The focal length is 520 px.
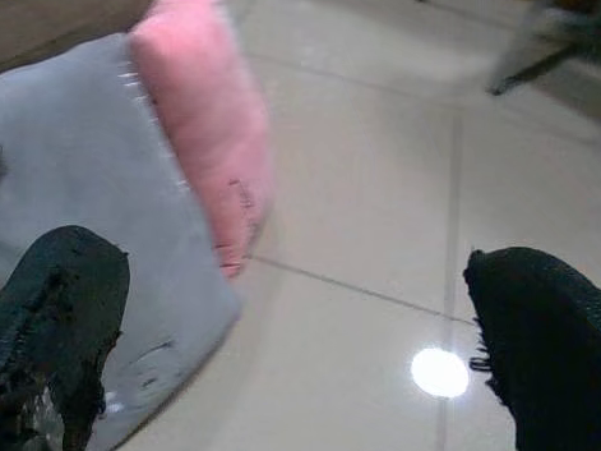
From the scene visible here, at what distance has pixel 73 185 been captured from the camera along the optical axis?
17.87 inches

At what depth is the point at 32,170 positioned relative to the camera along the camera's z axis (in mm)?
428

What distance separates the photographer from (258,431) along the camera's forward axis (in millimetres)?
642

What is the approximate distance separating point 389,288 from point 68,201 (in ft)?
1.693

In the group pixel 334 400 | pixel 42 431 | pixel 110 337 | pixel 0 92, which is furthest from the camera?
pixel 334 400

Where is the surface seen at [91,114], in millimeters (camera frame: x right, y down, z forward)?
(-192, -102, 461)

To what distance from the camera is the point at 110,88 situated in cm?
47.7

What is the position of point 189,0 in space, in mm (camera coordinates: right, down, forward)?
(-133, -268, 607)

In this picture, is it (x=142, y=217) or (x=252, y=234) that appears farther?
(x=252, y=234)

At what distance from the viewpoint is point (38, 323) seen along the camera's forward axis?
0.066 m

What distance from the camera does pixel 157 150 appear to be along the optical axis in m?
0.526

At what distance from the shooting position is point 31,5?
1.614 feet

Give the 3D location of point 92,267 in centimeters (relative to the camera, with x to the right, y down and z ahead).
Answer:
(-3.3, 0.7, 8.1)

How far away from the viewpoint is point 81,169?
0.457m

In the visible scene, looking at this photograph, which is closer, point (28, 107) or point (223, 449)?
point (28, 107)

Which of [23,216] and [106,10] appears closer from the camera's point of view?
[23,216]

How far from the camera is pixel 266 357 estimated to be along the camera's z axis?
0.708 metres

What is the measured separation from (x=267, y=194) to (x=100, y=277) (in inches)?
29.39

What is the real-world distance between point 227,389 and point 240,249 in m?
0.195

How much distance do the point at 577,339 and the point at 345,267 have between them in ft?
2.482

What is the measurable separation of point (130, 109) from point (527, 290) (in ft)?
1.551

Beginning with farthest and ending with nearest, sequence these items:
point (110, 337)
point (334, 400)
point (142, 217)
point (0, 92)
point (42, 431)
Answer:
point (334, 400) > point (142, 217) > point (0, 92) > point (110, 337) > point (42, 431)

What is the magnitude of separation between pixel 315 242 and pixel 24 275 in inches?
30.75
